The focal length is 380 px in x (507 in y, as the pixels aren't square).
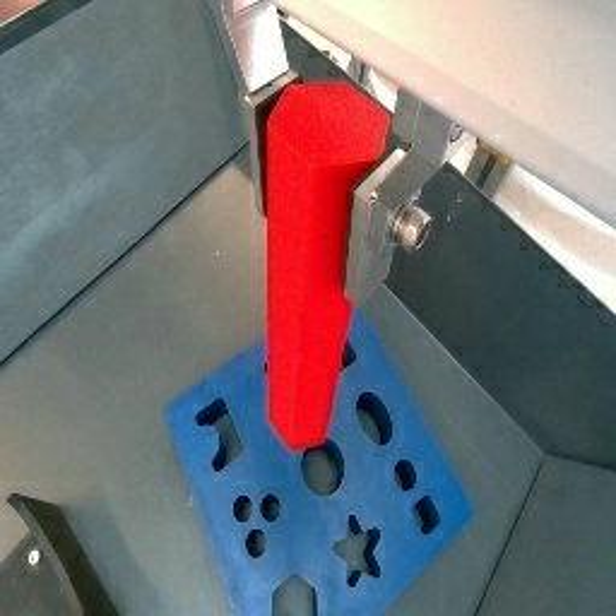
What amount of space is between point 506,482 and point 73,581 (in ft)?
1.465

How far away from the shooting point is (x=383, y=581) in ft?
1.118

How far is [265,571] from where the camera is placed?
1.111 feet

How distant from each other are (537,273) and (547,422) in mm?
140

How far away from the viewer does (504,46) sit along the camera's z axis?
6.6cm

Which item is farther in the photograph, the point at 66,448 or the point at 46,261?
the point at 46,261

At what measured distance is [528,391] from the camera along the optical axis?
0.419m

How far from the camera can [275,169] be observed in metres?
0.126

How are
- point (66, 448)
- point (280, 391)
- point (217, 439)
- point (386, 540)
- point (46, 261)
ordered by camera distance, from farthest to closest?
point (46, 261) → point (66, 448) → point (217, 439) → point (386, 540) → point (280, 391)

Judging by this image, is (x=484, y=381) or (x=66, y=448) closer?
(x=66, y=448)

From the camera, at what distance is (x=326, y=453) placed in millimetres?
418

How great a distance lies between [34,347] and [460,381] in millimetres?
522

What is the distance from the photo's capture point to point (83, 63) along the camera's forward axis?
17.87 inches

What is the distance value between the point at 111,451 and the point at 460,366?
42.0cm

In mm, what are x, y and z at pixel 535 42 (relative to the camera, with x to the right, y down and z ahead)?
(40, -34, 63)

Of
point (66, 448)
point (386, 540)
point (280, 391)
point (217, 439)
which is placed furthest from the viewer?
point (66, 448)

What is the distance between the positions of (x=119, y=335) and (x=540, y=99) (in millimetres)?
481

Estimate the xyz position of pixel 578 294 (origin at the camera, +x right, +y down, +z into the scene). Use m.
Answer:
(0.258, -0.009, 0.346)

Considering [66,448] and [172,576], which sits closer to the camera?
[172,576]

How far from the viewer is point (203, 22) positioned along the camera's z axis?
523 mm

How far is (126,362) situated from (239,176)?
9.89 inches

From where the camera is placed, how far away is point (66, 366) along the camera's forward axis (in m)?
0.445

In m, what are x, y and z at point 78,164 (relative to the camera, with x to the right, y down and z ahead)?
(-0.276, -0.133, 0.460)
